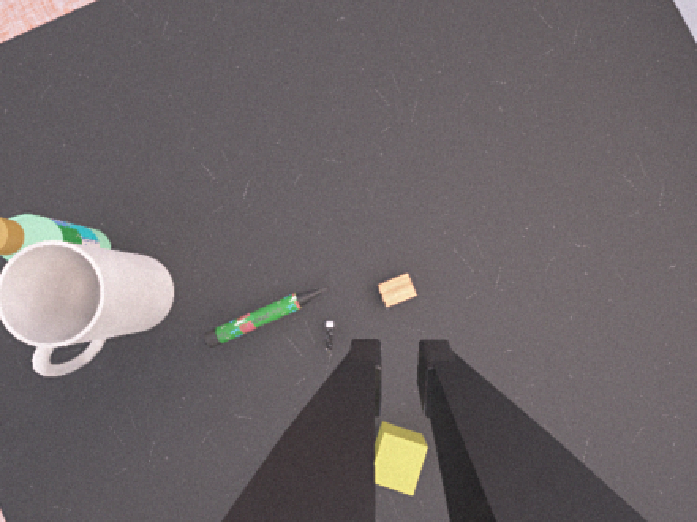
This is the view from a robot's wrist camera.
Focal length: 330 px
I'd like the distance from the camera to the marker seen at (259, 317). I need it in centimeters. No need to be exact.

34 centimeters

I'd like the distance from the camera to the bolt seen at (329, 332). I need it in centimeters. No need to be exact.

34 centimeters

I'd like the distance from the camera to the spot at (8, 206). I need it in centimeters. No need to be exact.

37 centimeters

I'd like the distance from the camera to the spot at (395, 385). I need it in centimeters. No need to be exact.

34 centimeters

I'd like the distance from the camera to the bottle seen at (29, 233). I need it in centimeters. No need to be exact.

29 centimeters

